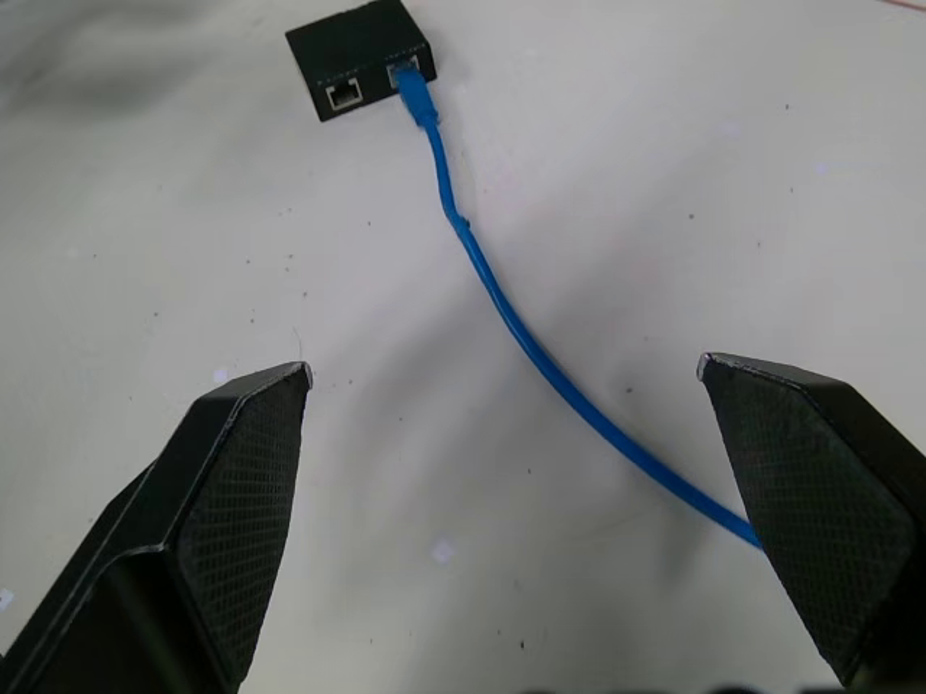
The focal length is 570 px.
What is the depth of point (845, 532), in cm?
6.7
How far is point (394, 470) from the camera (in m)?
0.154
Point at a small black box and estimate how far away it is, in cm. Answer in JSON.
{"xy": [349, 54], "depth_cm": 21.2}
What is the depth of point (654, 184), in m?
0.190
